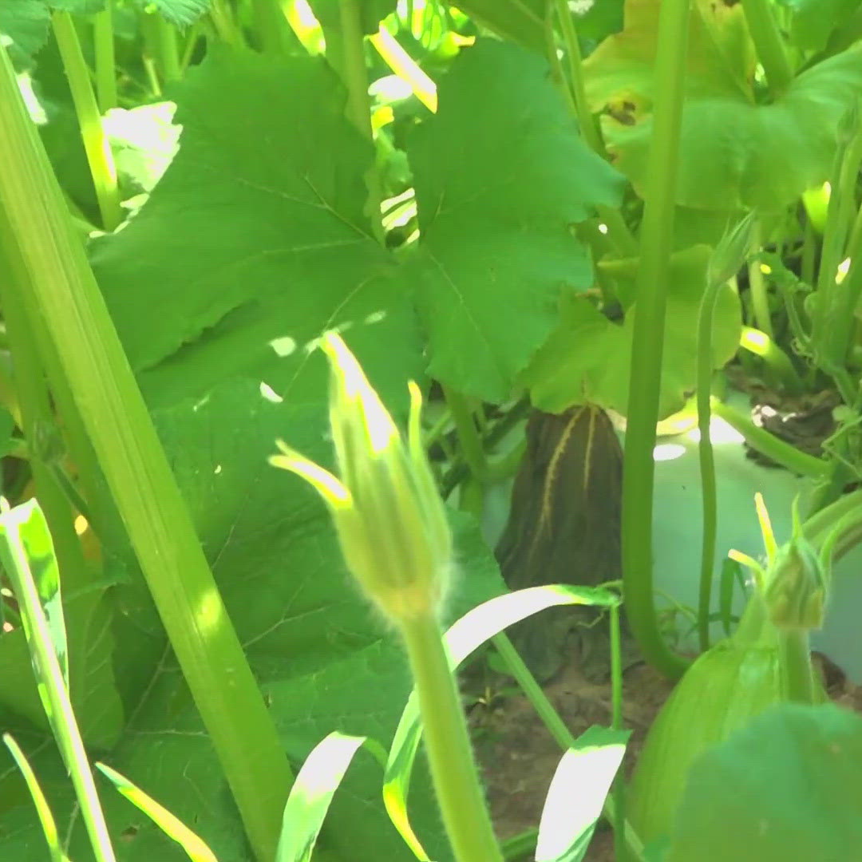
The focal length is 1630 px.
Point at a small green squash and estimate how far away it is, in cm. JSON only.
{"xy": [705, 717], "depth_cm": 70.9}
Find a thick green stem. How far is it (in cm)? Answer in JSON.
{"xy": [706, 460], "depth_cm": 80.2}
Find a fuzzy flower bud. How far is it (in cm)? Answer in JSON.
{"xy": [381, 496], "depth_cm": 40.9}
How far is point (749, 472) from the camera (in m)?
0.99
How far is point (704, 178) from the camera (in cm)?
87.8
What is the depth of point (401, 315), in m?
0.76
